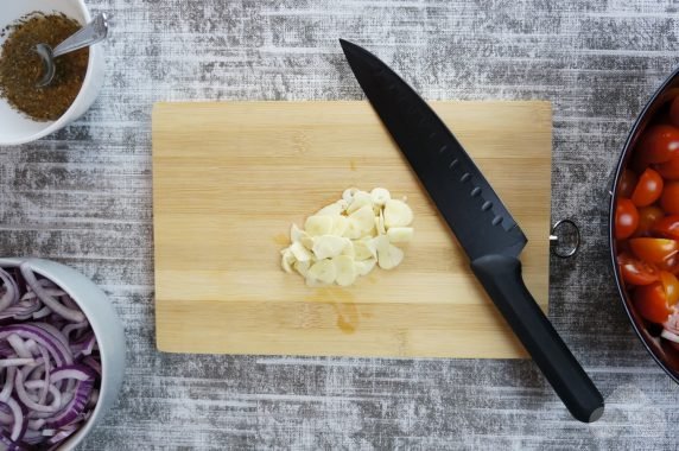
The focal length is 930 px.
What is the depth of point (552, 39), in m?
0.69
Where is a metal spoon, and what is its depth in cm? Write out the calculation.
Pixel: (71, 45)
Edge pixels: (37, 83), (106, 19)
Apparent span = √((106 − 37)² + (83 − 19)²) = 94 px
True span ≈ 6.3 cm
Distance = focal length × true span / apparent span = 930 × 6.3 / 94 = 62.3 cm
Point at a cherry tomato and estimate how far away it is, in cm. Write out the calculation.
Pixel: (654, 249)
Edge pixels: (629, 246), (678, 249)
Apparent span = √((678 − 629)² + (249 − 246)²) = 49 px
True span ≈ 3.2 cm
Distance = focal length × true span / apparent span = 930 × 3.2 / 49 = 60.7 cm
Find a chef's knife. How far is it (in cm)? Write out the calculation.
Pixel: (475, 224)
Edge pixels: (340, 39), (592, 420)
Apparent span = √((592 − 340)² + (420 − 39)²) = 457 px
True span ≈ 32.3 cm
Distance = focal length × true span / apparent span = 930 × 32.3 / 457 = 65.7 cm
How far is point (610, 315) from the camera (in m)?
0.69
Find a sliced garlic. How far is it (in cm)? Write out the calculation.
Pixel: (349, 237)
Edge pixels: (283, 268), (411, 210)
Apparent span = √((411 − 283)² + (268 − 210)²) = 141 px
True span ≈ 10.0 cm
Distance = focal length × true span / apparent span = 930 × 10.0 / 141 = 66.0 cm
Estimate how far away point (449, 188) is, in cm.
66.1
